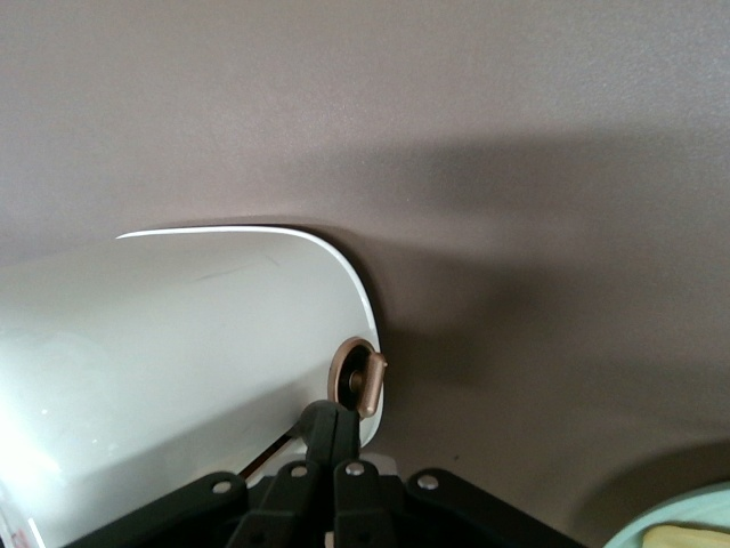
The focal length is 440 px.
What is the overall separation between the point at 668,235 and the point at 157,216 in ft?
0.976

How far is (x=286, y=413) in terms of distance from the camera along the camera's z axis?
0.165 m

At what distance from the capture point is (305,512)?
0.095m

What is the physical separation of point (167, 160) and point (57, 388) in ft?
0.675

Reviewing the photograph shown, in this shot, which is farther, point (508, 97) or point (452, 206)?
point (452, 206)

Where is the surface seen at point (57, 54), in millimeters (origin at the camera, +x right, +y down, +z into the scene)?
(-223, -157, 310)

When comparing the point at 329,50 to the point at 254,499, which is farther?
the point at 329,50

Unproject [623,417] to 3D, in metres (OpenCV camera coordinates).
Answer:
(0.111, 0.062, 0.191)

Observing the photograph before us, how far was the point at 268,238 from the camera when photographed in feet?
0.723

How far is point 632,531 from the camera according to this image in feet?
0.604

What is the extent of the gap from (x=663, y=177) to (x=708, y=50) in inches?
1.65

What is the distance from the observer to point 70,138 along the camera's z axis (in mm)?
331

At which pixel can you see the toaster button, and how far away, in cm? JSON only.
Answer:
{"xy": [356, 376], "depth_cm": 20.1}

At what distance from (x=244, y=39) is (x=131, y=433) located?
20.2cm

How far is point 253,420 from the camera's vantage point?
5.94 inches

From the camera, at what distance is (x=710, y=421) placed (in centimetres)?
17.5

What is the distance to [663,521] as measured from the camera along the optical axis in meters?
0.184

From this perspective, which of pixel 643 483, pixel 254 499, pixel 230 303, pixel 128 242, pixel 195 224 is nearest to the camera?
pixel 254 499
